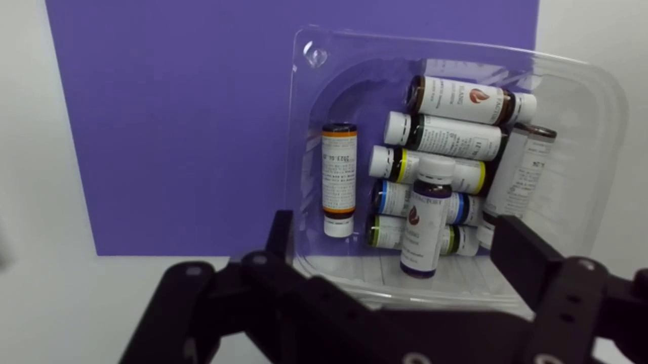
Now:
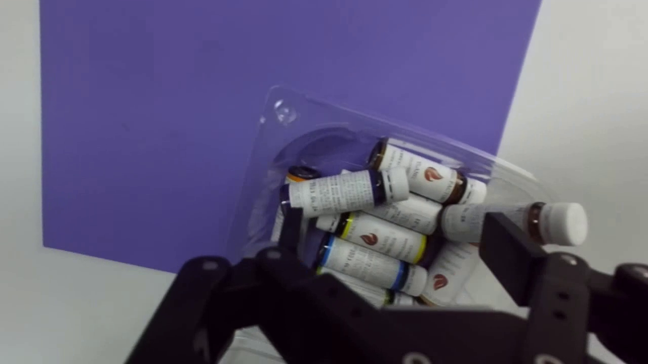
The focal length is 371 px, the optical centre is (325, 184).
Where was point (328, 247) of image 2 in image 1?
[383, 193]
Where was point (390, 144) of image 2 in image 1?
[428, 76]
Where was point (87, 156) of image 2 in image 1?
[125, 155]
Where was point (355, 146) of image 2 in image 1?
[390, 89]
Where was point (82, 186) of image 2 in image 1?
[125, 186]
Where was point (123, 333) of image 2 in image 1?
hidden
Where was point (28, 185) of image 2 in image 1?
[73, 196]
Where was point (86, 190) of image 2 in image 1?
[130, 189]
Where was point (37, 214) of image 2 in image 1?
[86, 223]
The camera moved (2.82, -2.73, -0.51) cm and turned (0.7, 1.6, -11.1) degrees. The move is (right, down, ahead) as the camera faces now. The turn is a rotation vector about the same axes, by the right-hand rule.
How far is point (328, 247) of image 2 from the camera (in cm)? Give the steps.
Match in image 1: (383, 193)
Lens distortion: small
Corrected for the turn = (383, 193) rotated by (-0.7, -1.6, 11.1) degrees = (369, 207)
Parallax in x = 369 - 328 = 41 px
Pixels from centre = 369 - 325 = 44 px
Depth = (focal length · move right - pixels from centre · move ahead) / parallax = (371 · 2.82 - 44 · (-0.51)) / 41 = (1046.22 - (-22.44)) / 41 = 1068.66 / 41 = 26.1 cm
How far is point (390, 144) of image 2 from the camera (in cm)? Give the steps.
Match in image 1: (428, 76)
Lens distortion: small
Corrected for the turn = (428, 76) rotated by (-0.7, -1.6, 11.1) degrees = (435, 102)
Parallax in x = 435 - 390 = 45 px
Pixels from centre = 435 - 325 = 110 px
Depth = (focal length · move right - pixels from centre · move ahead) / parallax = (371 · 2.82 - 110 · (-0.51)) / 45 = (1046.22 - (-56.1)) / 45 = 1102.32 / 45 = 24.5 cm
